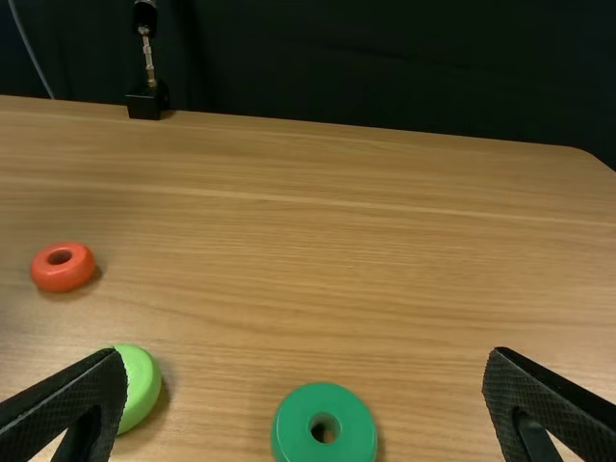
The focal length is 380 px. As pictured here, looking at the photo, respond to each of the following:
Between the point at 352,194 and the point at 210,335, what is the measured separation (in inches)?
9.44

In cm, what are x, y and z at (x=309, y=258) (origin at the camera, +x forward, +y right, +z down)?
(34.1, 0.7, 2.4)

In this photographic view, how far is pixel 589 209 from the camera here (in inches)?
17.98

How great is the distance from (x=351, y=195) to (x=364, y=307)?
0.168m

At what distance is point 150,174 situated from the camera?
1.418ft

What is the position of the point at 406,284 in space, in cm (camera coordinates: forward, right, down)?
(32.5, 9.1, 4.5)

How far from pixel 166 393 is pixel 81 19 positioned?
655mm

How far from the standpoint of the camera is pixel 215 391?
233mm

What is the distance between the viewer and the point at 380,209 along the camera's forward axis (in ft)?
1.362

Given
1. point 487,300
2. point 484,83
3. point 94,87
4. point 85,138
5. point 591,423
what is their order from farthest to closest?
1. point 94,87
2. point 484,83
3. point 85,138
4. point 487,300
5. point 591,423

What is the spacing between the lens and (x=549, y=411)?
0.227ft

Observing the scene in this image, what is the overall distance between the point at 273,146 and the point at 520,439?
47.3 cm

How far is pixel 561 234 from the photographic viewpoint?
408 millimetres

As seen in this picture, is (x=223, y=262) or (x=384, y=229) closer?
(x=223, y=262)

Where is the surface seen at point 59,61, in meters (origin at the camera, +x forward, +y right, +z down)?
(0.653, -0.429, -0.304)

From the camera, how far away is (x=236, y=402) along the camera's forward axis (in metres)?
0.228

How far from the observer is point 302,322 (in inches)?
11.11

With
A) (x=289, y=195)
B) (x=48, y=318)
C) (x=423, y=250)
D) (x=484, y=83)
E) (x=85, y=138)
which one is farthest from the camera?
(x=484, y=83)

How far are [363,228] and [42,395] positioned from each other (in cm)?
33.6

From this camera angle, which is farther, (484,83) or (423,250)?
(484,83)

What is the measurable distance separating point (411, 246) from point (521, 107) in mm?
451

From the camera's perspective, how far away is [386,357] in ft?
0.867

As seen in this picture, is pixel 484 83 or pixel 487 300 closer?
pixel 487 300
